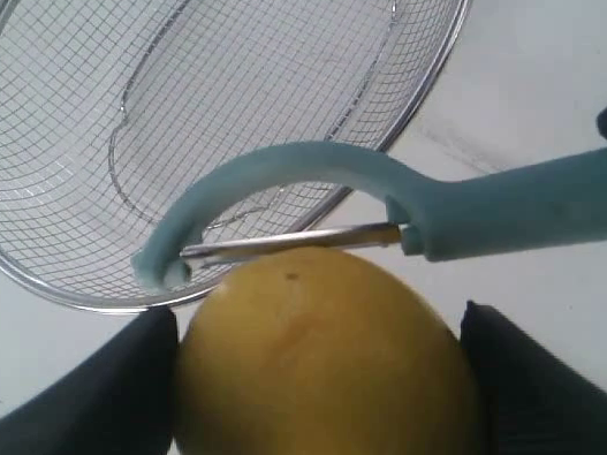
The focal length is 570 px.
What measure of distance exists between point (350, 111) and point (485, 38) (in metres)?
0.09

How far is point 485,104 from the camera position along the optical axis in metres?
0.30

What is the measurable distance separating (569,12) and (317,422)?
1.000ft

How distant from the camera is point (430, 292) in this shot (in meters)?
0.28

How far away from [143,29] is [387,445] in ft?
1.03

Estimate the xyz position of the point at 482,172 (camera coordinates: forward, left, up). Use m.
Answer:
(0.293, -0.093, 0.029)

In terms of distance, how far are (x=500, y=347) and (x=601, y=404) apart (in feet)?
0.06

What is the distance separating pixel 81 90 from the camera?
0.33m

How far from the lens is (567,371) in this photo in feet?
0.30

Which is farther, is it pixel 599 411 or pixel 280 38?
pixel 280 38

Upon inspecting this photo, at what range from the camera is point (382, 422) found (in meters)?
0.09

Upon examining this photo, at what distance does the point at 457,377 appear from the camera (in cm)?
9.9

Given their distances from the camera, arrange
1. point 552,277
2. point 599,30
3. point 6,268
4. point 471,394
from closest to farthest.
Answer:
point 471,394
point 6,268
point 552,277
point 599,30

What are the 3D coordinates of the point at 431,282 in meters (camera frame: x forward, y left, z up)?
(0.280, -0.063, -0.027)

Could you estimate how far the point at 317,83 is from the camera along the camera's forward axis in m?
0.32

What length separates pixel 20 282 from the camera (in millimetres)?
240

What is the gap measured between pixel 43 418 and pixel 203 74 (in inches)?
11.07

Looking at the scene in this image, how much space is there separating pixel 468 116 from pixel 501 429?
0.23m

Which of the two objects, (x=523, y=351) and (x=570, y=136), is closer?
(x=523, y=351)

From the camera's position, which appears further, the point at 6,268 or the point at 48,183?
the point at 48,183

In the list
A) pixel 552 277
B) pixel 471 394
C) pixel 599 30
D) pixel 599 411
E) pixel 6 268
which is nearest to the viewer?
pixel 599 411

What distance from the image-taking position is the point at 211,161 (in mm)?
316

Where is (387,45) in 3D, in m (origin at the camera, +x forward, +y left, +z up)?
(0.315, -0.047, 0.103)
